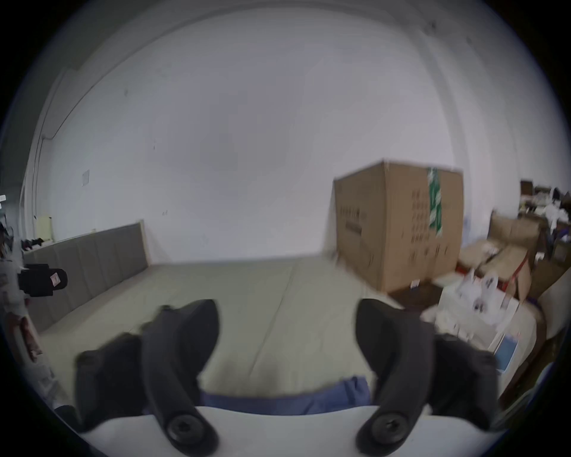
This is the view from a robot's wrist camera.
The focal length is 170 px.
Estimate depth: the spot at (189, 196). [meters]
1.074 meters.
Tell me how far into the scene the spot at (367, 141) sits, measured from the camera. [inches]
40.7 inches.
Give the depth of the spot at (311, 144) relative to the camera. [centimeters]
104.2 centimeters.
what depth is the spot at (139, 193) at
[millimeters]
1044 millimeters.
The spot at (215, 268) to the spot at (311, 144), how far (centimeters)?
102.9 centimeters.
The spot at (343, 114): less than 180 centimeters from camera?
Yes.
